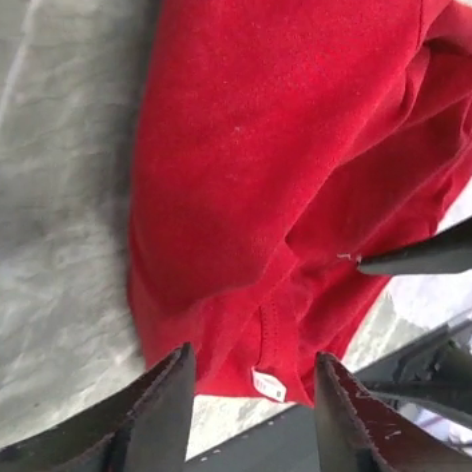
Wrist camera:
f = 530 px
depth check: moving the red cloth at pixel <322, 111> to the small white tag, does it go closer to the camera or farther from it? farther
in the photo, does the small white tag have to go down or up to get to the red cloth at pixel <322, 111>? up
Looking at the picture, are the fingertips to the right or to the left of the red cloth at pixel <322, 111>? left
